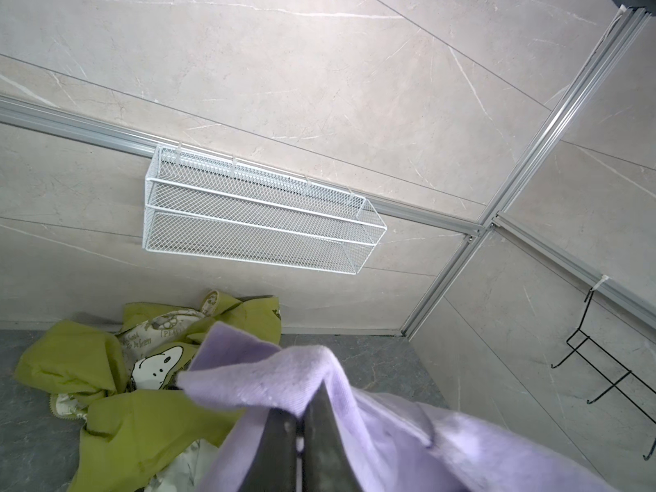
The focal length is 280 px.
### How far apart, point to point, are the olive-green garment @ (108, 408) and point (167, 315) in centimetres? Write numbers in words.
Twenty-five centimetres

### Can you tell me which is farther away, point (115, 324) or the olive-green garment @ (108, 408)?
Point (115, 324)

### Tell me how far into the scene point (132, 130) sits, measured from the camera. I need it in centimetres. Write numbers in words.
Forty-two centimetres

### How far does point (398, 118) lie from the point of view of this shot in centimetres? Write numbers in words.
Fifty-eight centimetres

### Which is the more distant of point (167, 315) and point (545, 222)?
Point (545, 222)

